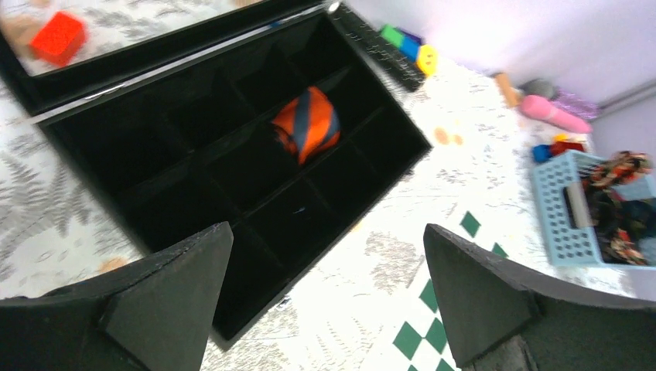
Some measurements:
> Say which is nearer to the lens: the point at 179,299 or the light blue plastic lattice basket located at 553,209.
the point at 179,299
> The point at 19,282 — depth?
11.3 in
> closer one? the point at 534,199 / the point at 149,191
the point at 149,191
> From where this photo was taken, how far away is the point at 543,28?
23.4 in
